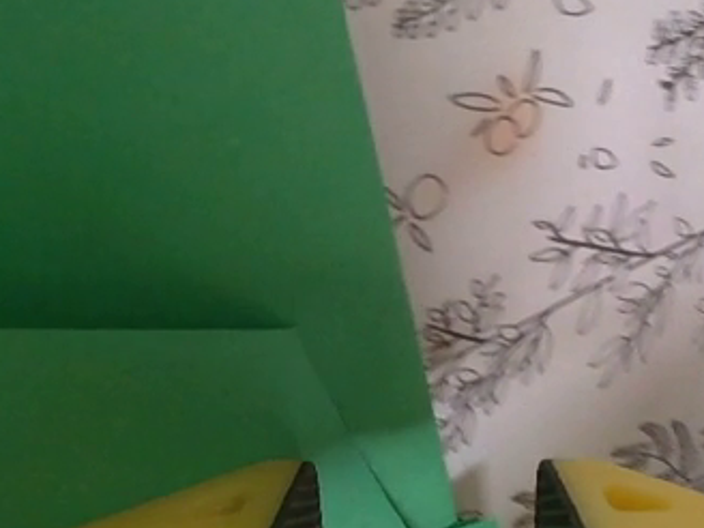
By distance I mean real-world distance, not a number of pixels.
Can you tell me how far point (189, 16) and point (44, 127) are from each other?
0.015 m

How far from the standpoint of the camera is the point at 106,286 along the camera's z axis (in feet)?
0.251

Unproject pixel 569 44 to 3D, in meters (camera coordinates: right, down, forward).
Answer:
(0.028, -0.028, 0.103)

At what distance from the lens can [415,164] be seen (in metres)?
0.096

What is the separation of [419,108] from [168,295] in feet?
0.115

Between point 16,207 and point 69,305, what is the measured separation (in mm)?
10

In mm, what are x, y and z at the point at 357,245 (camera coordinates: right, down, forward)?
(1, -2, 89)

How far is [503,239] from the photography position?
0.108m

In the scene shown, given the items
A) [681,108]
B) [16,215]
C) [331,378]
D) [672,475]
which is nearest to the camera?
[16,215]

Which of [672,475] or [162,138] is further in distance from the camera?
[672,475]

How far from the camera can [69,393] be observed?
77mm

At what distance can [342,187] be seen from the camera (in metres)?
0.085

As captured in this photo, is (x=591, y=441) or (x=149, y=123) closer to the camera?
(x=149, y=123)

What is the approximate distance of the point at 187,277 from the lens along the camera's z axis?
3.15 inches

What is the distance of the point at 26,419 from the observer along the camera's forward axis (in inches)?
2.99

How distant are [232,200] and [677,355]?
0.094 metres

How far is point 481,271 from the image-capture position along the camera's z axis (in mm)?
109

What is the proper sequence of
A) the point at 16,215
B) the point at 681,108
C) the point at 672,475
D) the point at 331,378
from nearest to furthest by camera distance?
1. the point at 16,215
2. the point at 331,378
3. the point at 681,108
4. the point at 672,475

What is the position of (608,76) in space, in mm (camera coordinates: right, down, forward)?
(35, -25, 109)

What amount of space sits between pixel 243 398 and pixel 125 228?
0.073 feet

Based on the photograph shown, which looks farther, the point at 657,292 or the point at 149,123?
the point at 657,292

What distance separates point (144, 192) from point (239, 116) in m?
0.011

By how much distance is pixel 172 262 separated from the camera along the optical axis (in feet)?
0.258
